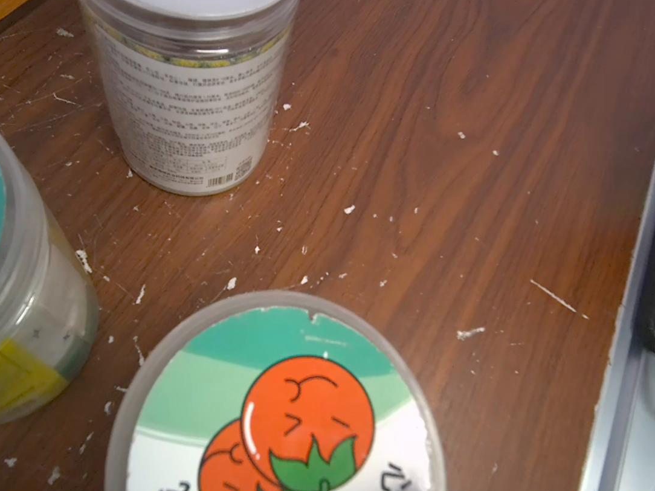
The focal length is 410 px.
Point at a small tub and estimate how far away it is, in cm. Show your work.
Pixel: (274, 488)
Edges: (109, 448), (441, 448)
Span in pixels = 441 - 109 = 332 px
Actual span ~ 8.1 cm
Depth = focal length * actual span / span in pixels = 410 * 8.1 / 332 = 10.0 cm
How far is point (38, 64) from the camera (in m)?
0.229
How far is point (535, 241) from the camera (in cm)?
24.5
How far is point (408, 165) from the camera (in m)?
0.249
